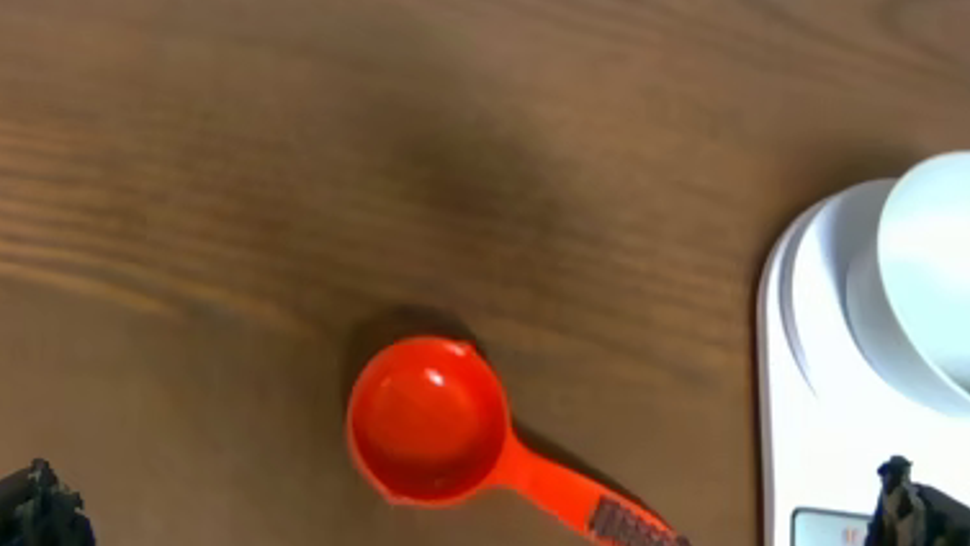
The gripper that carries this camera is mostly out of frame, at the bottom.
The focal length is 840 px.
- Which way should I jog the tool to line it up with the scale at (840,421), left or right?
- Right.
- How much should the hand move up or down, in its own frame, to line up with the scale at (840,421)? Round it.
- Down 0.16 m.
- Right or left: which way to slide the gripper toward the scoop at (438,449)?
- Left.
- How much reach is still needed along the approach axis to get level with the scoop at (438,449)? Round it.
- Approximately 0.20 m.
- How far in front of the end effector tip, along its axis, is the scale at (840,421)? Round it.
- Approximately 0.22 m.
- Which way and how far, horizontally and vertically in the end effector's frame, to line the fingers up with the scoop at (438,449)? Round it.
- Left 0.02 m and down 0.16 m.
